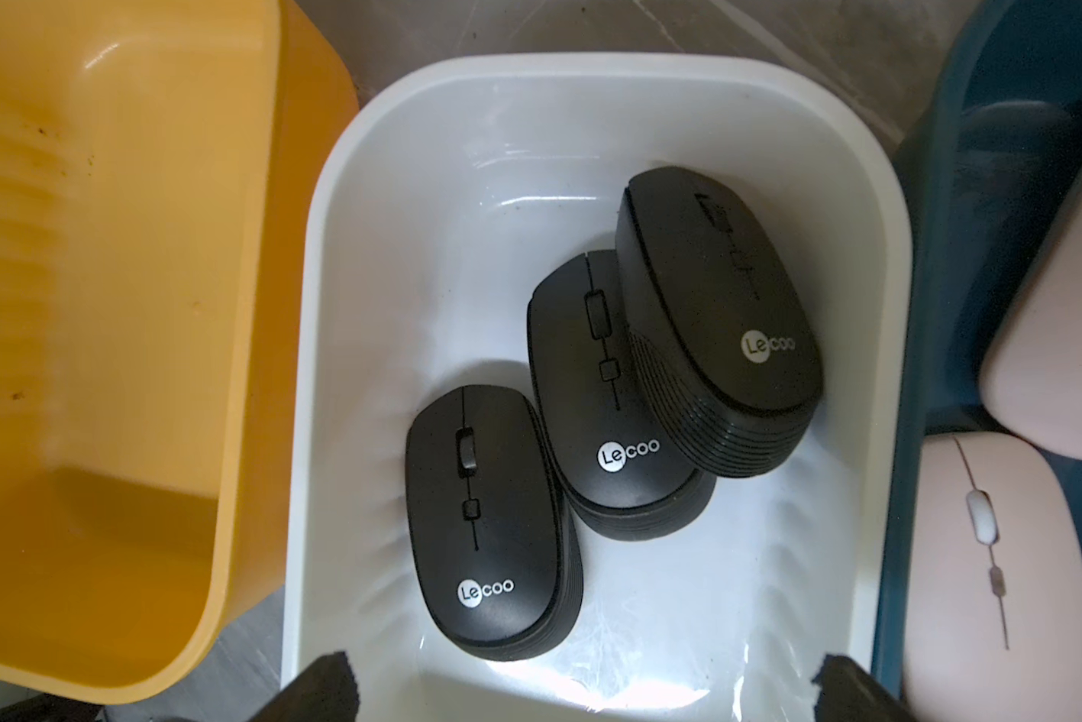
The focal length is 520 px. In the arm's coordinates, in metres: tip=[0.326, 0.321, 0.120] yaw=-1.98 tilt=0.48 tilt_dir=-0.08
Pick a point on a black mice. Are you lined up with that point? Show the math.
Black mice: at (635, 487)
Going straight down, the gripper lands at: (609, 539)
Gap right in the image: about 0.010 m
Gap up in the image: about 0.020 m
Image right, in the arm's axes = (cos(yaw), sin(yaw)) = (cos(-1.98), sin(-1.98)) = (-0.398, -0.917)
Image up, in the arm's axes = (-sin(yaw), cos(yaw)) = (0.917, -0.398)
Move = gap right * image right + gap up * image up = 0.010 * (-0.398, -0.917) + 0.020 * (0.917, -0.398) = (0.014, -0.017) m
Goal = tip + move = (0.326, 0.321) + (0.014, -0.017) = (0.340, 0.304) m
Distance to move = sqrt(0.014^2 + (-0.017)^2) = 0.022 m
Lined up (within 0.02 m)? 0.022 >= 0.02, so no
